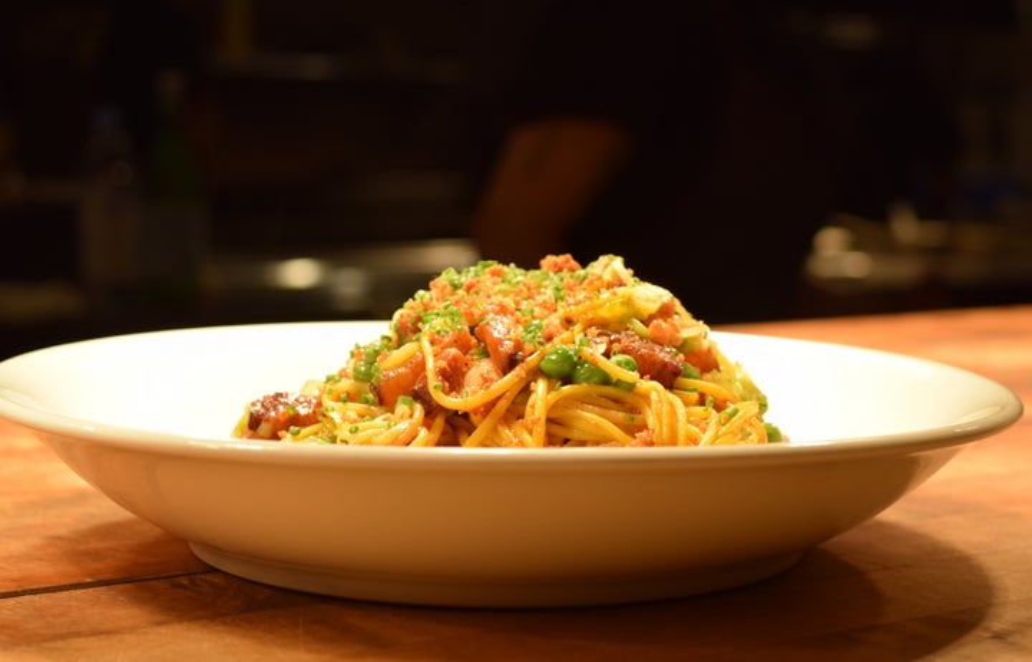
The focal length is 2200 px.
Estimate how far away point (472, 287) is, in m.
0.59
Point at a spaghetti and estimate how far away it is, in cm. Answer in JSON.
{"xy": [526, 371], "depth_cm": 56.1}
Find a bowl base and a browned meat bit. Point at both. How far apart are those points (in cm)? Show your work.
Bowl base: at (499, 585), depth ≈ 47.5 cm
Browned meat bit: at (650, 357), depth ≈ 57.6 cm
Offset across the image ≈ 6.2 cm
Depth offset = 57.6 − 47.5 = 10.1 cm
Straight-line distance = √(offset across the image² + depth offset²) = √(6.2² + 10.1²) = 11.9 cm
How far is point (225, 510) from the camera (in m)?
0.47
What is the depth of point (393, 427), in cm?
56.5
